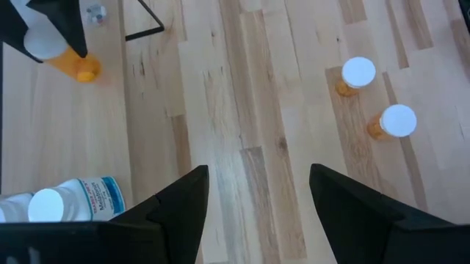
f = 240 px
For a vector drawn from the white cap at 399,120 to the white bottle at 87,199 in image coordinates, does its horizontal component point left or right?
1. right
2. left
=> 2
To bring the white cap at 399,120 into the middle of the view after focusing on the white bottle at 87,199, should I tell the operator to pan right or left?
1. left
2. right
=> 2
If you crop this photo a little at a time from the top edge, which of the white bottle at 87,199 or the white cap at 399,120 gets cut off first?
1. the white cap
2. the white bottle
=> 1
